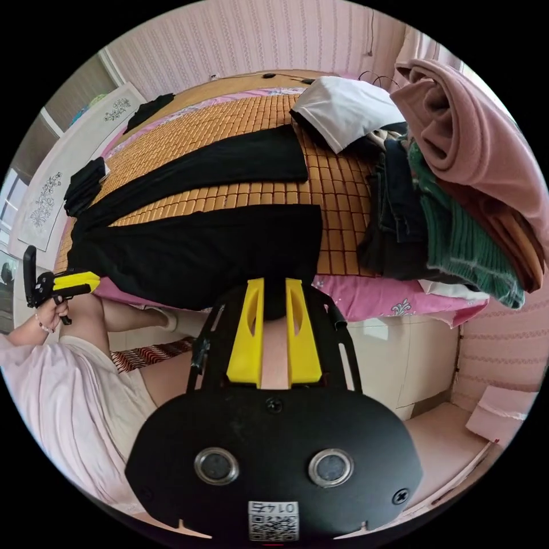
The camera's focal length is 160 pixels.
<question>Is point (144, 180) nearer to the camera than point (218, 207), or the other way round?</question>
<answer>point (218, 207)</answer>
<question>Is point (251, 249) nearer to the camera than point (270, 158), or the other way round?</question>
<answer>point (251, 249)</answer>
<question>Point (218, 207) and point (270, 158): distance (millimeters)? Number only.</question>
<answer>160</answer>
